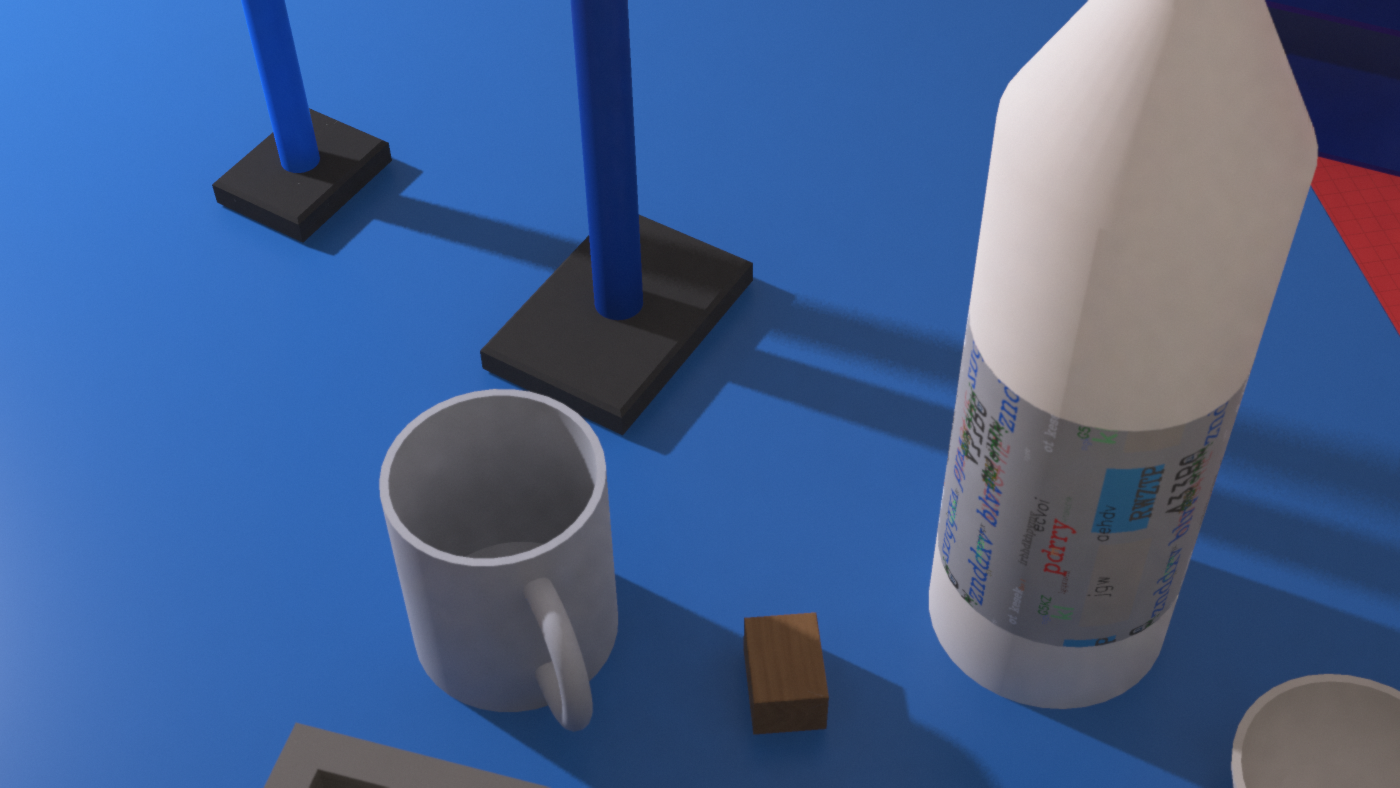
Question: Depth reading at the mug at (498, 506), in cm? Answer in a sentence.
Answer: It's 68.4 cm away.

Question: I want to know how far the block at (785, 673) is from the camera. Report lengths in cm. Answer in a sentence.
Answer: It's roughly 64.1 cm from the lens.

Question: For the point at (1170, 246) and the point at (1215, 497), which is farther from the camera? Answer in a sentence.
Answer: The more distant is the point at (1215, 497).

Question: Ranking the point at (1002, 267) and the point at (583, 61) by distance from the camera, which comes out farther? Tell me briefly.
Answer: The point at (583, 61), I'd say.

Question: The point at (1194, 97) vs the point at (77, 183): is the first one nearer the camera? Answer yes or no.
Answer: yes

